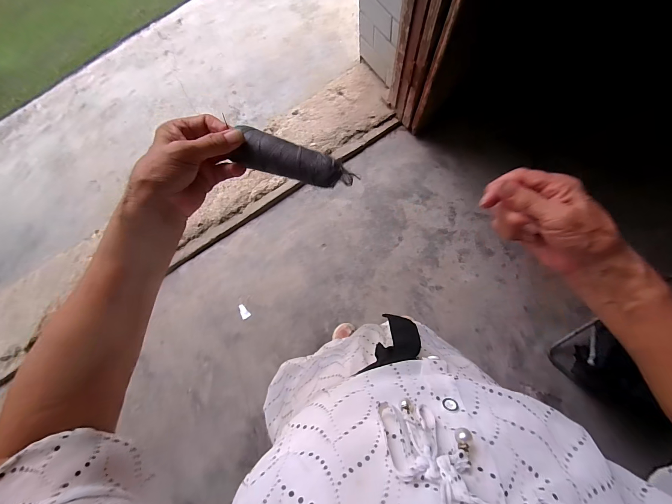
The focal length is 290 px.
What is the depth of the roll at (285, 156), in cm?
30.1
